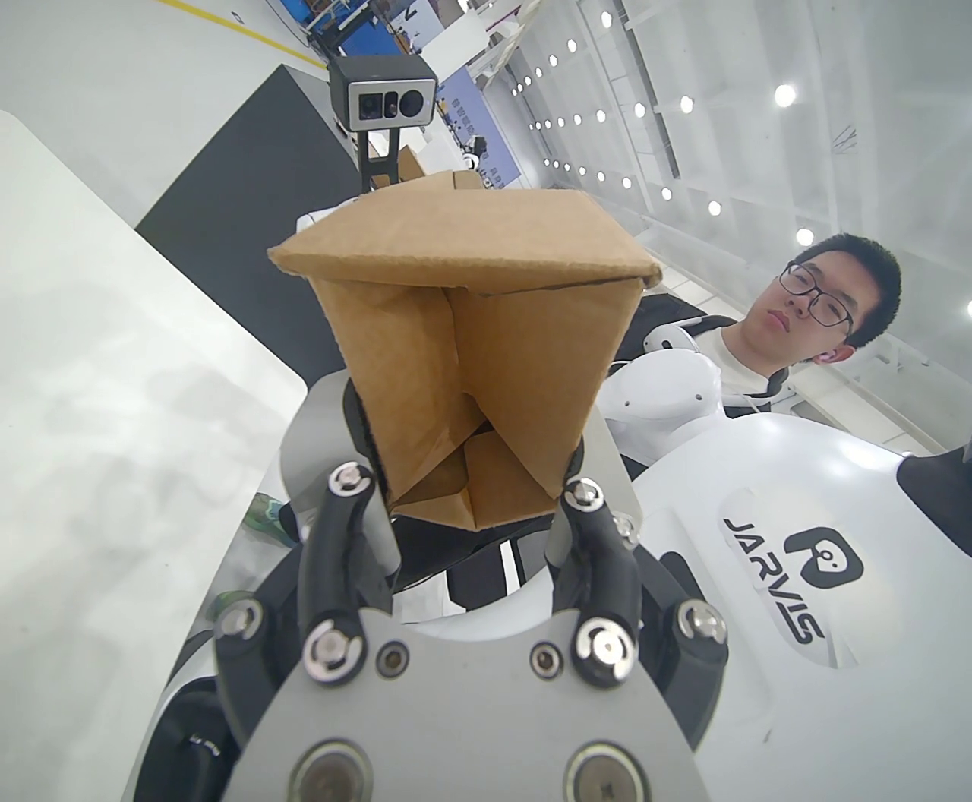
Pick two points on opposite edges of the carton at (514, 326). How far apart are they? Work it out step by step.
Real span ≈ 7.7 cm
Edges: (360, 399), (654, 260)
Span in pixels = √((654 - 360)² + (399 - 260)²) = 325 px
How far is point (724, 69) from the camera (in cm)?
394.1
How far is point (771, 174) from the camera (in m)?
4.26
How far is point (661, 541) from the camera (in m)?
0.25
